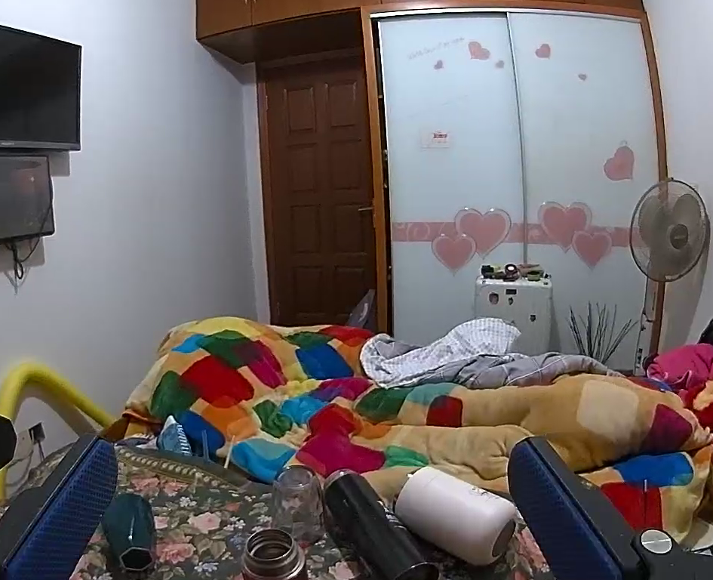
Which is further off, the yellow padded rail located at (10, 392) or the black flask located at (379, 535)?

My answer is the yellow padded rail.

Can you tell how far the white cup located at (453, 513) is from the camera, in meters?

The white cup located at (453, 513) sits about 0.473 meters away.

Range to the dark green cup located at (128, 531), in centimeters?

It's roughly 45.9 centimeters from the lens.

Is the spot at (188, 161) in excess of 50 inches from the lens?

Yes.

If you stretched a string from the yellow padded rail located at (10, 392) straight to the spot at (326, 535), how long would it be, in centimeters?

My estimate is 128.5 centimeters.

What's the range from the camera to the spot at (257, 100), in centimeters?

Close to 309.6 centimeters.

